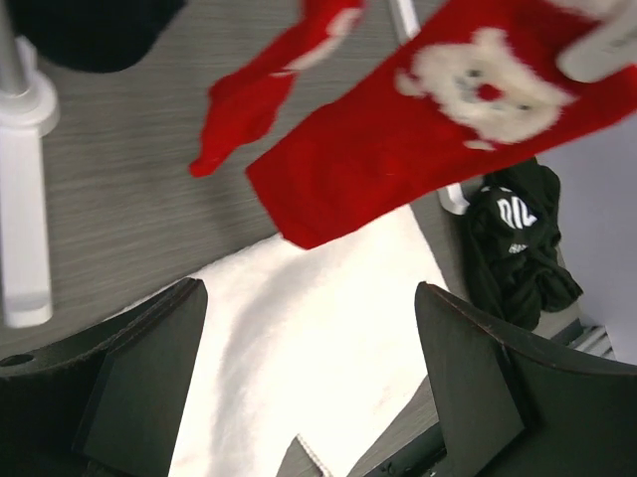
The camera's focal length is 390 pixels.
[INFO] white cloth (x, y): x=309, y=348
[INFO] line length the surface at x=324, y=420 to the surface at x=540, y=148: 345 mm
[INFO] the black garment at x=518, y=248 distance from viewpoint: 542 mm
